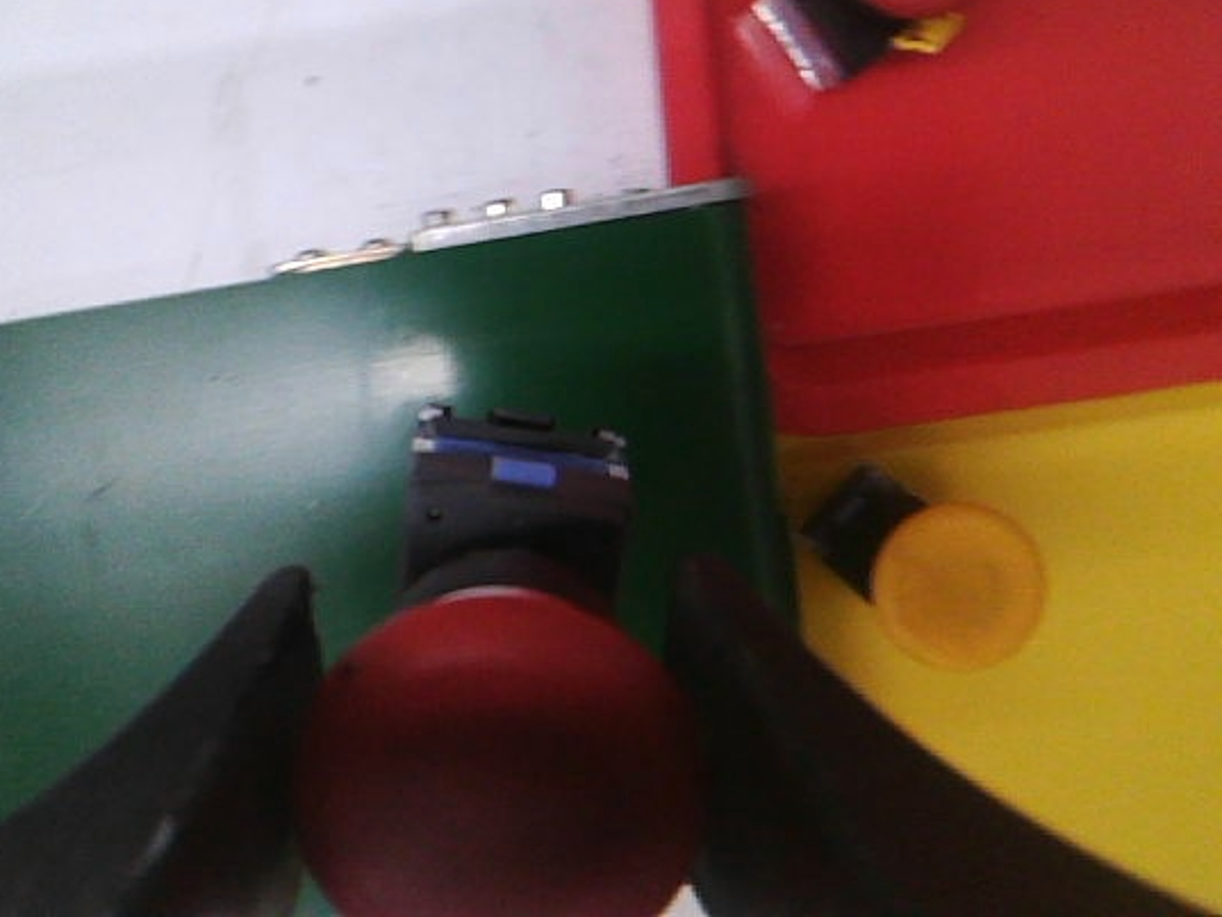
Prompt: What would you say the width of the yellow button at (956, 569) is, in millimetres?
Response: 37 millimetres

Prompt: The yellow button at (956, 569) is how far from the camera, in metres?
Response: 0.252 metres

